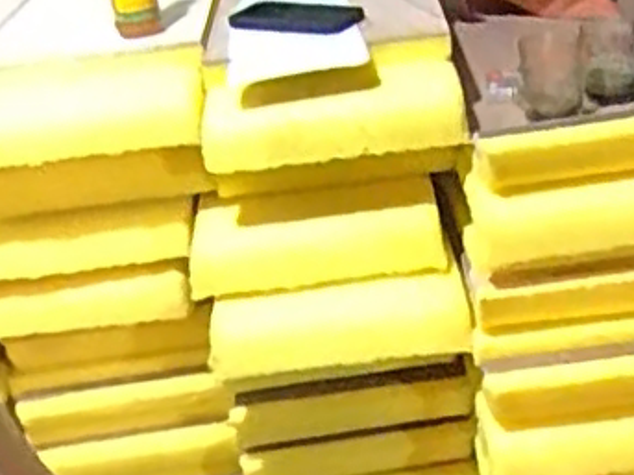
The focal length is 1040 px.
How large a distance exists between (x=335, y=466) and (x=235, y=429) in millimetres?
139

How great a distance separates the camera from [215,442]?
137.5cm

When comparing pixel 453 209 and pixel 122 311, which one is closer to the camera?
pixel 453 209

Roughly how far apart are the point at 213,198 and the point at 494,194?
0.344m

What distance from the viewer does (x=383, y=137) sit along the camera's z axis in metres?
1.182

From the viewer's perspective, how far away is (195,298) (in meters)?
1.270

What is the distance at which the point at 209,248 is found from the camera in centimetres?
129.1

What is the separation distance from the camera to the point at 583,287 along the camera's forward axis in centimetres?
115.4

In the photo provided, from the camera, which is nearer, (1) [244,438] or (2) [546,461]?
(2) [546,461]

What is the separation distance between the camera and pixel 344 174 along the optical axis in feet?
4.013

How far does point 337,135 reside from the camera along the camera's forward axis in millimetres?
1196

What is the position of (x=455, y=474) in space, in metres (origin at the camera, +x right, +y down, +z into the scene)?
(0.177, 0.303, 1.326)

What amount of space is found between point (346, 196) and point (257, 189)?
4.23 inches

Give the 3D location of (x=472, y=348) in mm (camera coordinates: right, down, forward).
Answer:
(181, 129, 1205)

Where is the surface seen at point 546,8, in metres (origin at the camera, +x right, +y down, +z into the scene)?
(0.326, -0.326, 1.471)

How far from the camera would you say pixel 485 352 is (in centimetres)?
120.3

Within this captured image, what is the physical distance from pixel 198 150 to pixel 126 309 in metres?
0.249

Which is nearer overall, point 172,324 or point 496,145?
point 496,145

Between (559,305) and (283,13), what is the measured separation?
512mm

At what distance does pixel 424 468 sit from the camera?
4.386 ft

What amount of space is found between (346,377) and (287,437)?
127 mm
